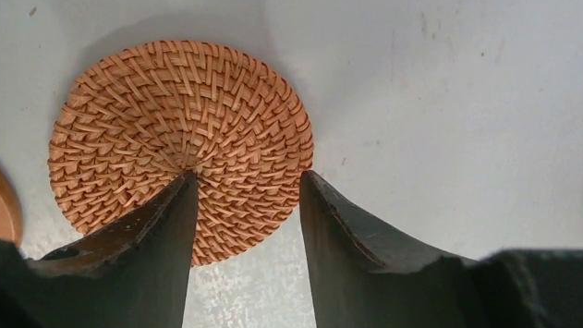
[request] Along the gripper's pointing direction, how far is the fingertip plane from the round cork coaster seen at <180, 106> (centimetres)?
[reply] 1.4 cm
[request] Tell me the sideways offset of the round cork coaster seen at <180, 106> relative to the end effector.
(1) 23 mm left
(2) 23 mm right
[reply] (1)
